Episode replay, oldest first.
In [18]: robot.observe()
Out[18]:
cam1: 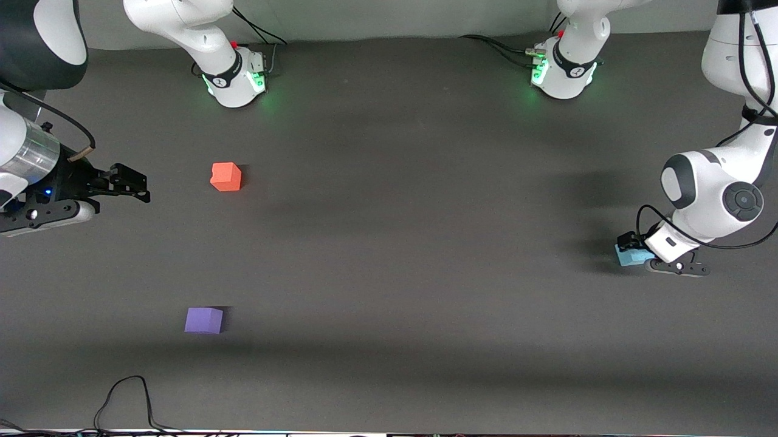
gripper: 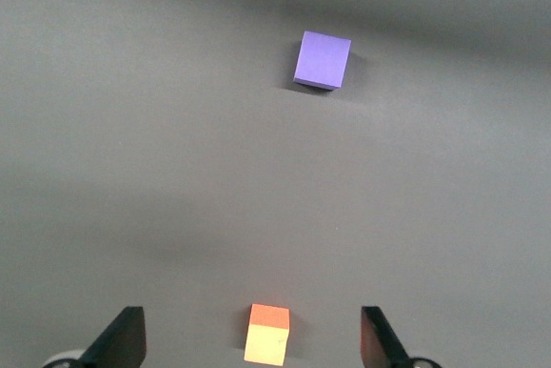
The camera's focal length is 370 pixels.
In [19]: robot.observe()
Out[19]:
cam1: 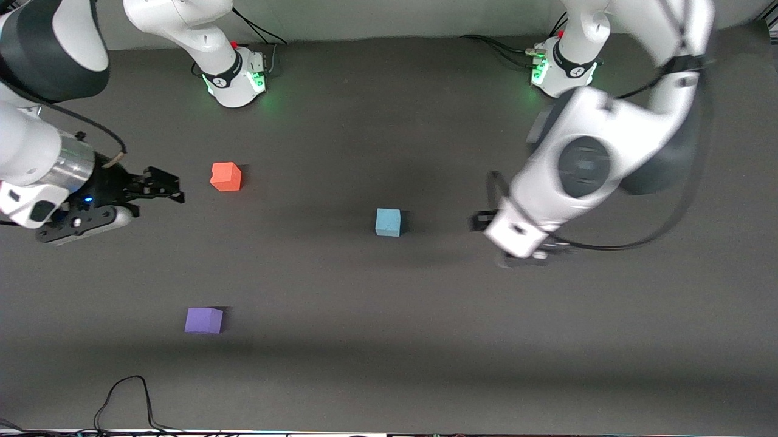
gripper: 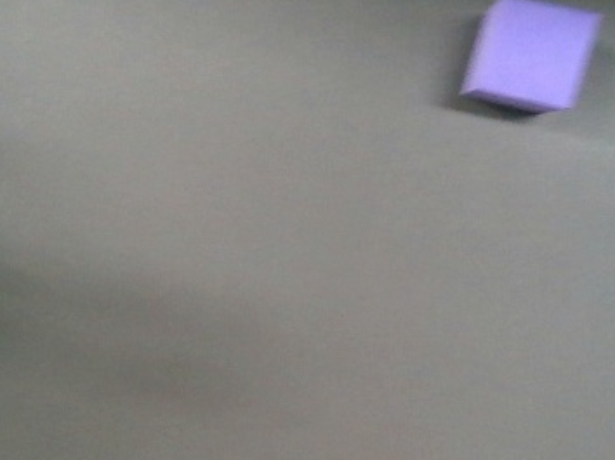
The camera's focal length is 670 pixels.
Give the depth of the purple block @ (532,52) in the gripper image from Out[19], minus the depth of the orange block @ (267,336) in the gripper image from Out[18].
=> -4.3 in.
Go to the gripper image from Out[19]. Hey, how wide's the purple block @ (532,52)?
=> 3.0 in.
